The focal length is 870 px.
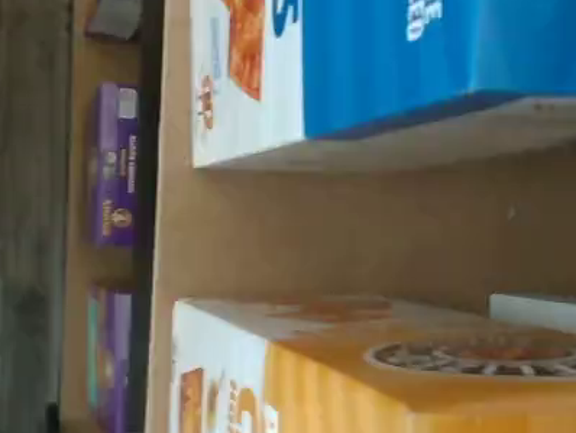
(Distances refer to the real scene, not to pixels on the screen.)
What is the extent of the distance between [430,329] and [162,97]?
0.161 metres

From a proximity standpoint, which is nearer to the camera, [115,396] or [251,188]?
[251,188]

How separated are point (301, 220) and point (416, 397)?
21.1 cm

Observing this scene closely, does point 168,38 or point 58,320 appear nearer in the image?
point 168,38

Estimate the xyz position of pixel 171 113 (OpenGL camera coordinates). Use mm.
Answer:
(-42, 37, -321)

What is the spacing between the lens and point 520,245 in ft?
1.180

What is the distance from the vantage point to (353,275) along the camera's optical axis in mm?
338

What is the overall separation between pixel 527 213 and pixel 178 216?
0.479ft

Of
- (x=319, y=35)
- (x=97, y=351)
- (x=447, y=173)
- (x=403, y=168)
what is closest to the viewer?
(x=319, y=35)

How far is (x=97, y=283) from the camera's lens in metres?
0.924

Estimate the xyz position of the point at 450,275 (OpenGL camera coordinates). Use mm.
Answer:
(66, -24, -350)

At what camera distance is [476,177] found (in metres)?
0.355

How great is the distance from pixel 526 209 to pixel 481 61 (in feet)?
0.824

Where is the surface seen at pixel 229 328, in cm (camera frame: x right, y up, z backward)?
(-1.5, -2.9, -22.7)

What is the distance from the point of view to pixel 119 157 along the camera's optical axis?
76.1 cm

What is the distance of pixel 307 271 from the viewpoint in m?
0.332

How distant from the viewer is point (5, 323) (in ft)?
3.268

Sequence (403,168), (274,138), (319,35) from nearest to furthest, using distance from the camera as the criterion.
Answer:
(319,35) → (274,138) → (403,168)

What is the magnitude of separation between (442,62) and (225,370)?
123 millimetres

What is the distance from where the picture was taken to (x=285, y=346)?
18.1 centimetres

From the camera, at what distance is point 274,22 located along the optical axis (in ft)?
0.710

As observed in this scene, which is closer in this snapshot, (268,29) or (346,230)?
(268,29)

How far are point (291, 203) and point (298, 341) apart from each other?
5.76 inches
